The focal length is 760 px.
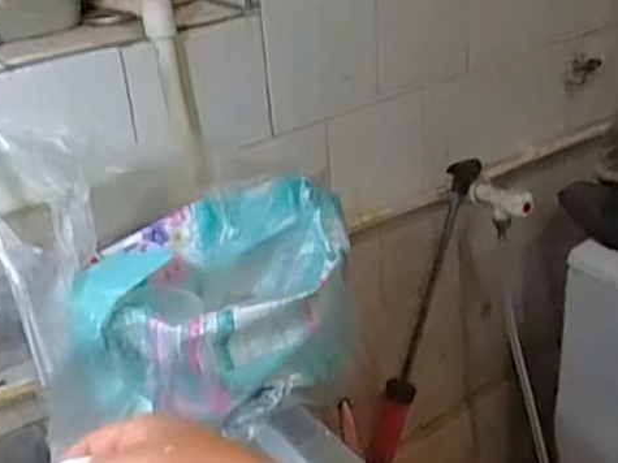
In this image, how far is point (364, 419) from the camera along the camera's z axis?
106.2cm

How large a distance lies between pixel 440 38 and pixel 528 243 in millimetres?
353

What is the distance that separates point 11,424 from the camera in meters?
0.65

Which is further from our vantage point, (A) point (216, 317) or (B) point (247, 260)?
(B) point (247, 260)

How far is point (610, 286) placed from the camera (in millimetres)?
943

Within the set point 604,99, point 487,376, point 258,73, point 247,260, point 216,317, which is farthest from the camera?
point 487,376

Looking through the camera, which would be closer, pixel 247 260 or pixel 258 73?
pixel 247 260

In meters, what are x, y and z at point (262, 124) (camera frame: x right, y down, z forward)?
(-0.050, -0.115, 0.821)

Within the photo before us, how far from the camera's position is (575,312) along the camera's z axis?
103.2cm

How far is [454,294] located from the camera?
1142 millimetres

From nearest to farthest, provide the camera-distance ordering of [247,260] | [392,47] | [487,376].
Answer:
[247,260] → [392,47] → [487,376]

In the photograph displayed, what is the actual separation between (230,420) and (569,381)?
0.67 meters

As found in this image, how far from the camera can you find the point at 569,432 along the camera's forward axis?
1.17 metres

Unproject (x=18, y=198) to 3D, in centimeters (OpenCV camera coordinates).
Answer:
(-26.3, -3.0, 70.6)

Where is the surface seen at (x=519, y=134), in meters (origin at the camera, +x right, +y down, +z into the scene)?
(0.300, -0.138, 1.068)

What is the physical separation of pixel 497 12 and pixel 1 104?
2.003ft

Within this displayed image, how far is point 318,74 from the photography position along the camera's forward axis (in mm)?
825

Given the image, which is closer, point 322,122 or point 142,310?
point 142,310

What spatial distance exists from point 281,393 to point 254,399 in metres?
0.02

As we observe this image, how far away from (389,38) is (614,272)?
0.41 metres

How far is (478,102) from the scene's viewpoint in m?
1.00

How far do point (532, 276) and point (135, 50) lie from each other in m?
0.76

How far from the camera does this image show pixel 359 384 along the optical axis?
105.7 cm
